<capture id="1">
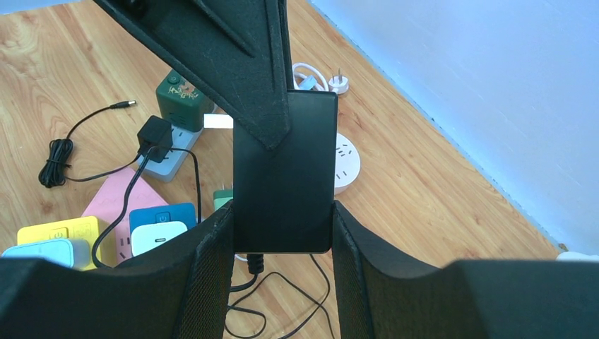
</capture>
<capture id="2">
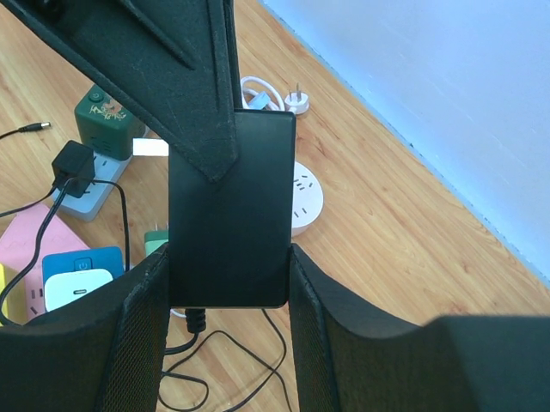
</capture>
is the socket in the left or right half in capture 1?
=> left
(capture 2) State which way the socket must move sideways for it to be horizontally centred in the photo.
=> right
